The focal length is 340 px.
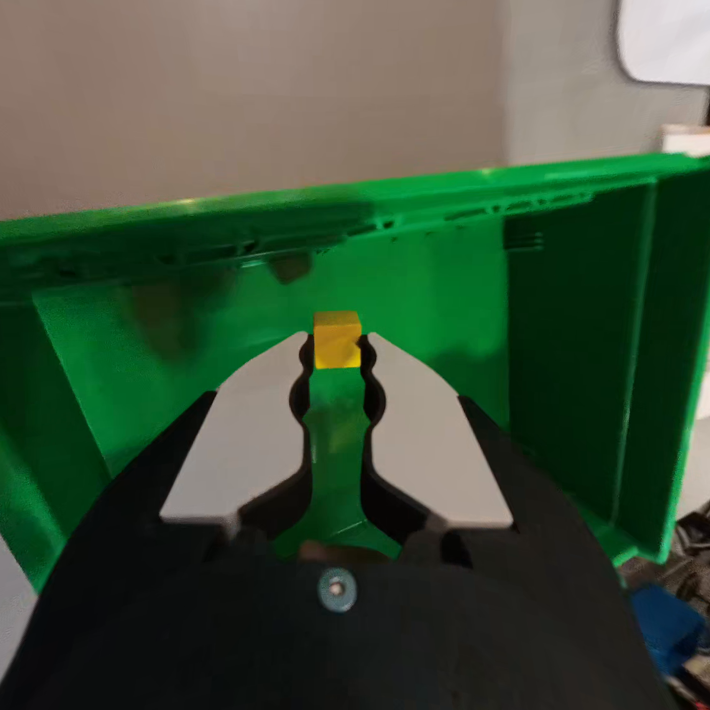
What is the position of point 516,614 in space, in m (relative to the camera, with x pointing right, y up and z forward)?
(0.023, -0.037, 0.049)

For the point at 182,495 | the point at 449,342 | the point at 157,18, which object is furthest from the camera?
the point at 449,342

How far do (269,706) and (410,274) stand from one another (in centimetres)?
19.7

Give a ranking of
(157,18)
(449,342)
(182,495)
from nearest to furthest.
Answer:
1. (182,495)
2. (157,18)
3. (449,342)

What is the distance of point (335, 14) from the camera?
161 millimetres

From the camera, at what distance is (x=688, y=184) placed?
0.494 feet

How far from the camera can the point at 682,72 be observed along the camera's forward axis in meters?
0.257

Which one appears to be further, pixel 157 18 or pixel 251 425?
pixel 157 18

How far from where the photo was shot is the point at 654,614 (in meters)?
2.048

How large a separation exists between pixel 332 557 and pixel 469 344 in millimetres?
168

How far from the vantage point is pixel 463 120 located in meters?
0.200

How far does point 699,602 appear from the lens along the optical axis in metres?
2.639

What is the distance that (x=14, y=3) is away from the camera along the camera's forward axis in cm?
11.7

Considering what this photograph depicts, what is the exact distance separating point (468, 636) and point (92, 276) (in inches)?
5.17

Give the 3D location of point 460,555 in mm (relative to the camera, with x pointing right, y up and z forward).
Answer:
(19, -37, 62)

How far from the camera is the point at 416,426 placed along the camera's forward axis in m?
0.086

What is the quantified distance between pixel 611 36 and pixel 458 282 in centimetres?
18.9

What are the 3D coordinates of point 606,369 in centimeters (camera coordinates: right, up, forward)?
(14.3, -0.9, 19.9)

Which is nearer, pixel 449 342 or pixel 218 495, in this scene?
pixel 218 495

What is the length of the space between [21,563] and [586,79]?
0.389 meters

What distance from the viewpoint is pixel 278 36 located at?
0.153 meters

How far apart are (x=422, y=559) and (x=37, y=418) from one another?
0.481 ft

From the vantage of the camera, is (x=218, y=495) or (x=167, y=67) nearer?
(x=218, y=495)
